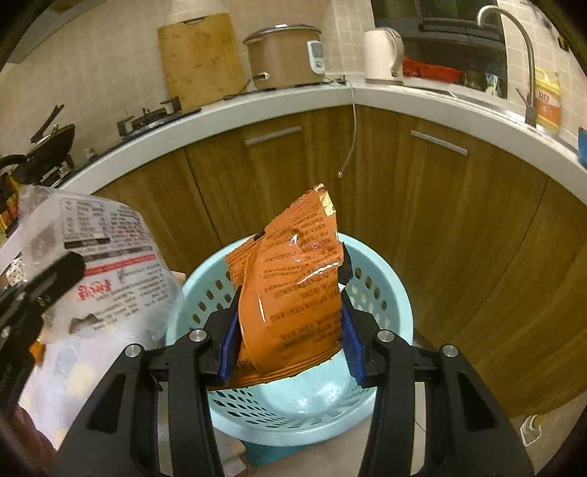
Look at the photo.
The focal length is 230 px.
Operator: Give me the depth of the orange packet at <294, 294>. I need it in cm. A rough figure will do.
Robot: around 9 centimeters
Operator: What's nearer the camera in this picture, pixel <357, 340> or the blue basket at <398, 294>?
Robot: pixel <357, 340>
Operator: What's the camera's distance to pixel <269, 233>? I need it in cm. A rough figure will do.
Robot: around 13 centimeters
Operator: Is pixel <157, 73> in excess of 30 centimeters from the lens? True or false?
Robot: true
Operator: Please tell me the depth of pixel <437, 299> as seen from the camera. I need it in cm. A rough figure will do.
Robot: around 56 centimeters
